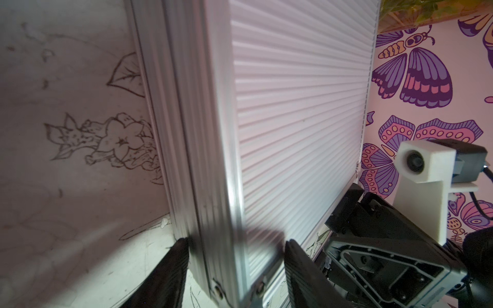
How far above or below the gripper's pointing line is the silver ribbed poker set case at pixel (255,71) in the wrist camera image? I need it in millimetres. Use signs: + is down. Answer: -84
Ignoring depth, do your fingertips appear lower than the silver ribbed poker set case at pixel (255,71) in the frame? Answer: yes
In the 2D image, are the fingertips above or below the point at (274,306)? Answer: above
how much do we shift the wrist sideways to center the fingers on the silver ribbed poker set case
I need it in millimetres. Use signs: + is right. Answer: 6
